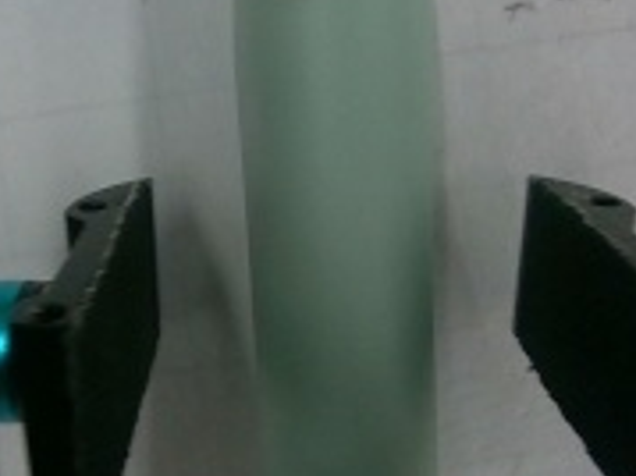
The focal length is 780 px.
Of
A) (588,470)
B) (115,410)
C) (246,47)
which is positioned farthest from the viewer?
(588,470)

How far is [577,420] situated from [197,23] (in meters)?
0.073

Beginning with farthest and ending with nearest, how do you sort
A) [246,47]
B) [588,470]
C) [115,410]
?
1. [588,470]
2. [246,47]
3. [115,410]

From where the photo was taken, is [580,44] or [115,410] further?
[580,44]

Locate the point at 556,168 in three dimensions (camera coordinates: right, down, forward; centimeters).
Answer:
(3.4, -1.0, 11.4)

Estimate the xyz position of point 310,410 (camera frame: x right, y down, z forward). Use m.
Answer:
(-0.001, 0.019, 0.085)

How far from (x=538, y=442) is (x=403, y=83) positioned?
5.7cm

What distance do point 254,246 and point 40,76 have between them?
1.77 inches

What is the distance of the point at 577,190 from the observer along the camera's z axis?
9.0cm

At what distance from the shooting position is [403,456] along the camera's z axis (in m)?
0.084

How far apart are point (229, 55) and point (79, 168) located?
2.7 centimetres

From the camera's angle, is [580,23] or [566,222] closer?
[566,222]

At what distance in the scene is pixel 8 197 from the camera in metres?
0.109

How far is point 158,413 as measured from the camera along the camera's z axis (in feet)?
0.363

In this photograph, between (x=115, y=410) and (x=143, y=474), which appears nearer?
(x=115, y=410)

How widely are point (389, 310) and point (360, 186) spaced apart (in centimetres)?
1.5

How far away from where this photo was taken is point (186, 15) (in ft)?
0.362

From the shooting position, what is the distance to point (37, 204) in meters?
0.109

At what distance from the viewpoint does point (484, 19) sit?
113mm

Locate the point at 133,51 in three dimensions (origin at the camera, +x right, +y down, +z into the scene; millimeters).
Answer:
(-27, -27, 110)

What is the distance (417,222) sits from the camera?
0.301ft

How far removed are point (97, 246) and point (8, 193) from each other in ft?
0.137

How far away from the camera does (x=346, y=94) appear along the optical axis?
8.9cm
